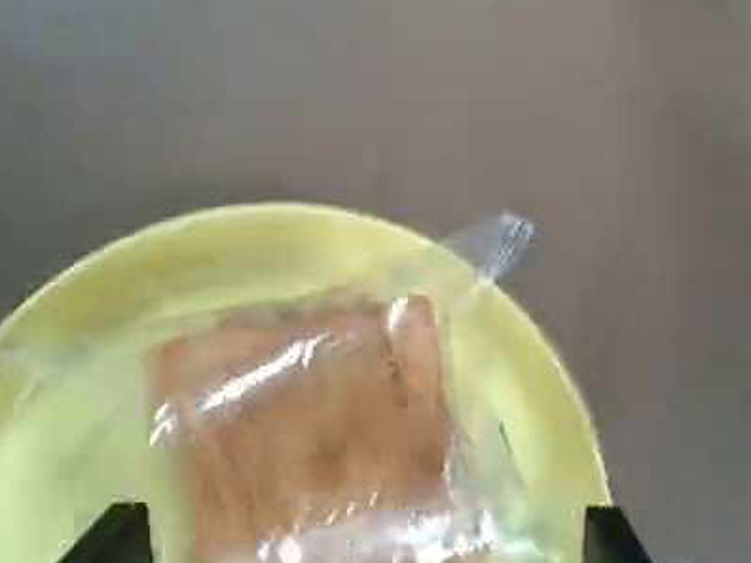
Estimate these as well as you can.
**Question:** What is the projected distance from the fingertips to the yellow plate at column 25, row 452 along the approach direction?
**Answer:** around 0.033 metres

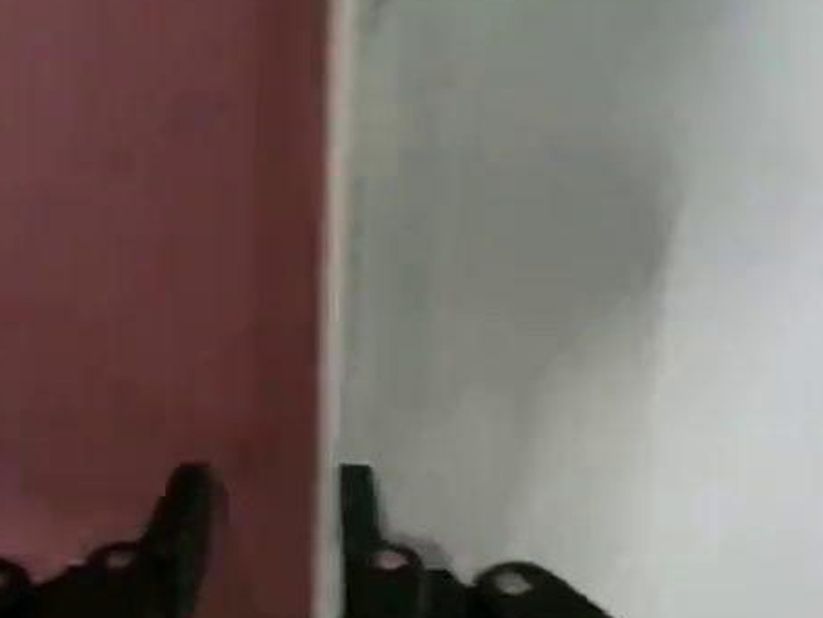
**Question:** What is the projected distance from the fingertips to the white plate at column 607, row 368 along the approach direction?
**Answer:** around 0.025 metres

